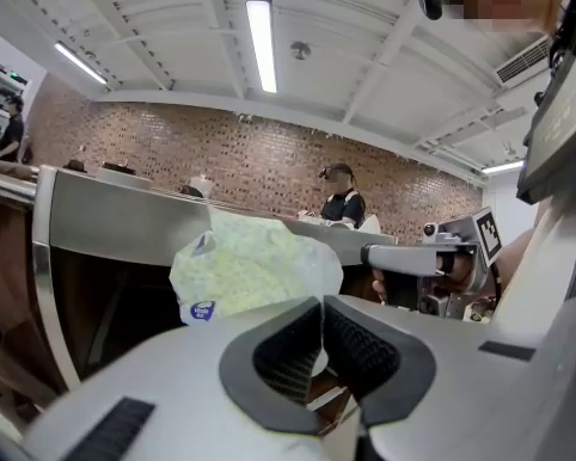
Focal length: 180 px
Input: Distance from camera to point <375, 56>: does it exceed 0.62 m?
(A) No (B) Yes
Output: B
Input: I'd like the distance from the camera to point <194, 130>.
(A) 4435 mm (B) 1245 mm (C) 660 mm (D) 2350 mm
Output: D
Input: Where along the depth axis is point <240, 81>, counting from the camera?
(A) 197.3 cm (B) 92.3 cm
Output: A
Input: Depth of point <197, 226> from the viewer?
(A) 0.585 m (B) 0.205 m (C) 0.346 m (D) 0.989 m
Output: B
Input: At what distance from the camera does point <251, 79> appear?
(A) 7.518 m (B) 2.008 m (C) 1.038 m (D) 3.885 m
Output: B
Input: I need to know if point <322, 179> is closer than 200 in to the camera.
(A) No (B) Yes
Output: B
